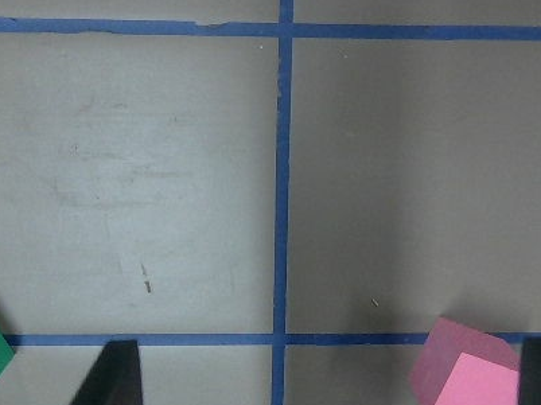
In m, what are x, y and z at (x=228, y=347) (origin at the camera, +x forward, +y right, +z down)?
(0.497, -0.033, 0.114)

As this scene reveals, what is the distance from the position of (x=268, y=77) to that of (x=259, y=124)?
34mm

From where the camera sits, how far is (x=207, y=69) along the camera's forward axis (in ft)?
1.46

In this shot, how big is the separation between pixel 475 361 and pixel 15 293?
0.34m

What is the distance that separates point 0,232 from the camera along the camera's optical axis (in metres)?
0.47

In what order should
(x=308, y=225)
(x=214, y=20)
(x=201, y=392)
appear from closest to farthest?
(x=214, y=20) < (x=308, y=225) < (x=201, y=392)

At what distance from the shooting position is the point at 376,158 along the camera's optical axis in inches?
18.19

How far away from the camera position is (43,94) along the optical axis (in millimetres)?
447

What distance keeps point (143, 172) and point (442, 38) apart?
235mm

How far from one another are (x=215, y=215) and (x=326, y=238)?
8.5cm

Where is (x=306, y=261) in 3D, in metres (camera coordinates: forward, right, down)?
(0.481, 0.027, 0.045)

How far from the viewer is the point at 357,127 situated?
456 millimetres

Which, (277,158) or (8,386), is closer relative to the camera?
(277,158)

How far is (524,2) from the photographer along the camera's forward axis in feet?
1.43

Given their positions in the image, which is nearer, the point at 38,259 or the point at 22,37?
the point at 22,37

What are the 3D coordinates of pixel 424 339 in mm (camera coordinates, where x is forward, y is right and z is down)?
(498, 122, 109)

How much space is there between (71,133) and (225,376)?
0.725 feet

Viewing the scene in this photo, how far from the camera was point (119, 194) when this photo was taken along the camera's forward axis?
0.47 metres

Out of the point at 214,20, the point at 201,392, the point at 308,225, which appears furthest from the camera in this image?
the point at 201,392

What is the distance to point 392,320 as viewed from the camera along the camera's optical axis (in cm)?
49.3

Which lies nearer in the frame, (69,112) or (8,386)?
(69,112)

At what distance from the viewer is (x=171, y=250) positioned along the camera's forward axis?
18.78 inches

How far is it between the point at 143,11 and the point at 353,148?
177 millimetres
